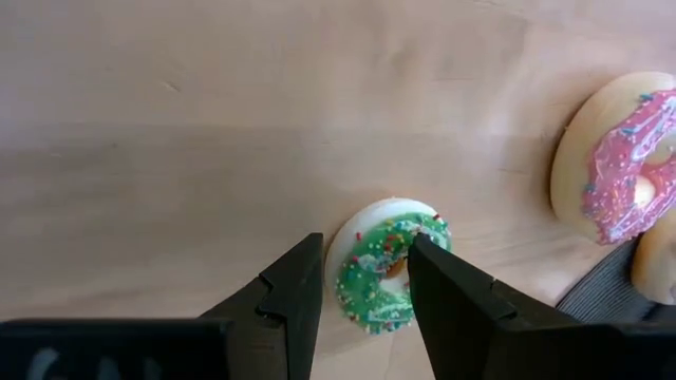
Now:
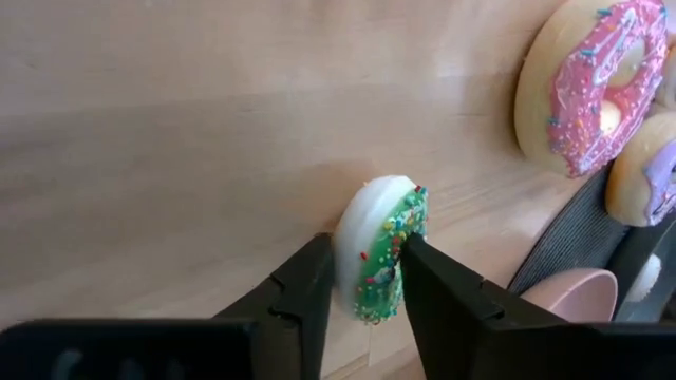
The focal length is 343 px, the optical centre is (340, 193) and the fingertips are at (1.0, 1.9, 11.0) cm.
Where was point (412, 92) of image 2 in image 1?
[463, 144]
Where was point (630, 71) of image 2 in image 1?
[666, 151]
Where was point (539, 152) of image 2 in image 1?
[571, 215]
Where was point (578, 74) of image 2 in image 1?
[617, 149]
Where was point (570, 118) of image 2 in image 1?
[606, 188]
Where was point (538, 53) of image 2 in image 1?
[579, 124]
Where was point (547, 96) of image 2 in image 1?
[586, 165]
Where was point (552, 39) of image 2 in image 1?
[595, 114]
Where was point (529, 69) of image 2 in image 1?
[569, 137]
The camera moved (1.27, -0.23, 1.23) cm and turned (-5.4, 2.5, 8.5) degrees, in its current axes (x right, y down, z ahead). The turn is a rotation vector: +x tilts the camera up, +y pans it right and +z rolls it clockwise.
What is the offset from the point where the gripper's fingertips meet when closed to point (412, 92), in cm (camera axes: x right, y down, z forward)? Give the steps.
Same point in image 1: (463, 144)
Lens distortion: small
Without the rotation = (463, 144) rotated by (5.4, -2.5, -8.5) degrees = (438, 95)
Parallax in x = 438 - 412 = 26 px
Pixels from centre = 438 - 340 = 98 px
Depth = (focal length * move right - pixels from centre * move ahead) / parallax = (343 * 1.27 - 98 * 1.23) / 26 = (435.61 - 120.54) / 26 = 315.07 / 26 = 12.1 cm
Right of the camera = (x - centre x) * depth / focal length = (412 - 340) * 12.1 / 343 = 2.5 cm
Down from the camera = (y - centre y) * depth / focal length = (92 - 193) * 12.1 / 343 = -3.6 cm
From the fingertips = (right, down, depth) - fingertips = (2.5, -3.6, 12.1) - (1.0, 1.9, 11.0) = (1.5, -5.5, 1.1) cm
Would closing now pinch that exact spot? no
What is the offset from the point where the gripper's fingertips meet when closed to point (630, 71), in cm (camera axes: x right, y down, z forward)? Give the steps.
Same point in image 1: (666, 151)
Lens distortion: small
Without the rotation = (666, 151) rotated by (5.4, -2.5, -8.5) degrees = (634, 74)
Parallax in x = 634 - 630 = 4 px, too small to triangulate
Depth by eye ~ 15.0 cm
Right of the camera = (x - centre x) * depth / focal length = (630 - 340) * 15.0 / 343 = 12.7 cm
Down from the camera = (y - centre y) * depth / focal length = (71 - 193) * 15.0 / 343 = -5.3 cm
From the fingertips = (right, down, depth) - fingertips = (12.7, -5.3, 15.0) - (1.0, 1.9, 11.0) = (11.7, -7.2, 4.0) cm
Would closing now pinch that exact spot? no
